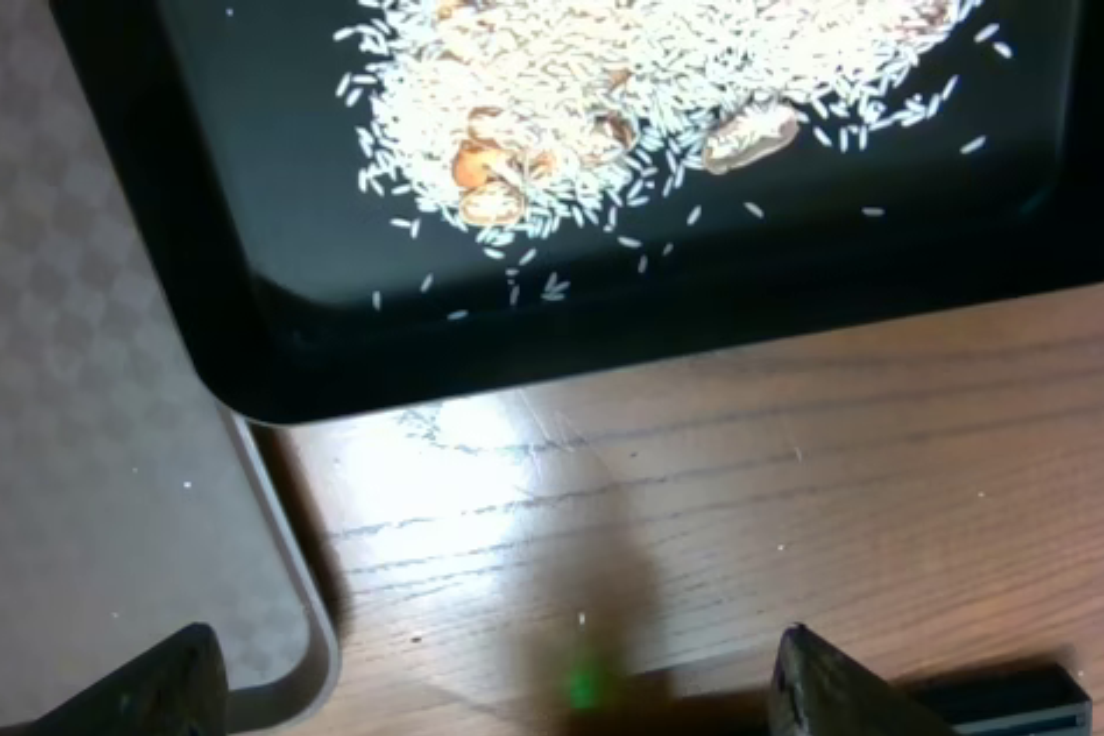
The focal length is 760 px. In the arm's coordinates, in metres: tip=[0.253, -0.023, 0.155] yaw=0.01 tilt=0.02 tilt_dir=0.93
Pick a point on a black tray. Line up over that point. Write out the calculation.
Black tray: pixel (1032, 217)
Going straight down, the gripper lands at: (487, 319)
Error right in the image ≈ 0.166 m
Error up in the image ≈ 0.033 m
Image right, in the arm's axes = (cos(yaw), sin(yaw)) = (cos(0.01), sin(0.01)) = (1.000, 0.010)
Image up, in the arm's axes = (-sin(yaw), cos(yaw)) = (-0.010, 1.000)
Move = error right × image right + error up × image up = 0.166 × (1.000, 0.010) + 0.033 × (-0.010, 1.000) = (0.166, 0.035) m
Target = tip + move = (0.253, -0.023) + (0.166, 0.035) = (0.419, 0.012) m
Distance to move = √(0.166² + 0.035²) = 0.170 m
Lined up to begin with (within 0.02 m)? 0.170 ≥ 0.02, so no
